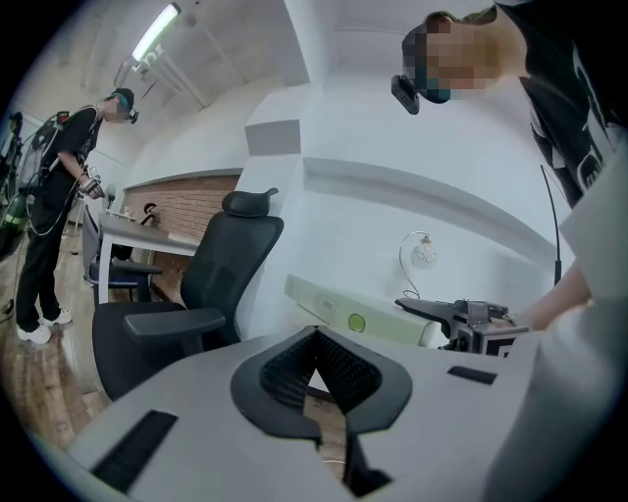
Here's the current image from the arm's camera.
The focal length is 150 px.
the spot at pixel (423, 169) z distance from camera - 666 millimetres
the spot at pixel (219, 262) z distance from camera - 614 millimetres
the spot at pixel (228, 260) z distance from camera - 604 millimetres
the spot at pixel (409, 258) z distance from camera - 765 millimetres
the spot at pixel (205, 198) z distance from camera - 1202 millimetres
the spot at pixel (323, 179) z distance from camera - 944 millimetres
